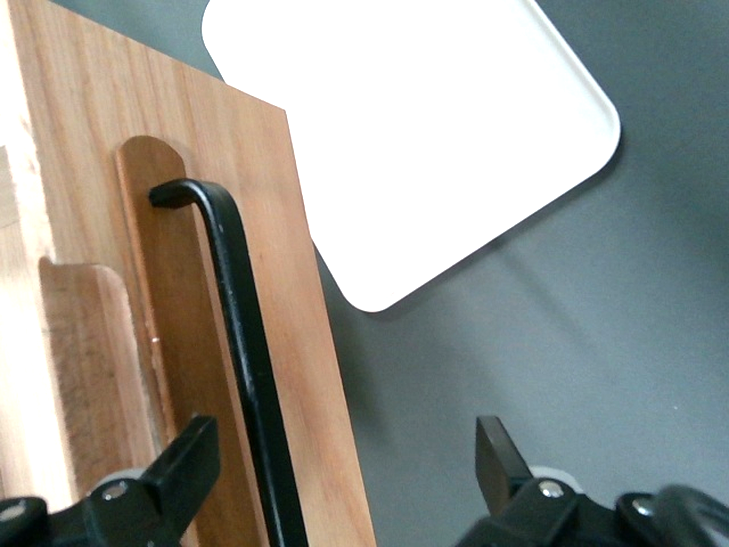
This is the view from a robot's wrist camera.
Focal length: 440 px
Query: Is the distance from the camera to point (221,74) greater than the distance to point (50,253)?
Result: Yep
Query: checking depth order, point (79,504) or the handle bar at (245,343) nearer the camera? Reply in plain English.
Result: Looks like point (79,504).
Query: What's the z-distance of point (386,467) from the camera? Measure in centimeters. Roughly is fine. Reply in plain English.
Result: 43 centimeters from the camera.
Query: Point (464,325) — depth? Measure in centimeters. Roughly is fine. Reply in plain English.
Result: 39 centimeters from the camera.
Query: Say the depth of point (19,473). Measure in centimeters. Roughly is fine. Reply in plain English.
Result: Close to 32 centimeters.
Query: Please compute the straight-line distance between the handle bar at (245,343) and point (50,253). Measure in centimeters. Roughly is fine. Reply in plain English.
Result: They're about 6 centimeters apart.
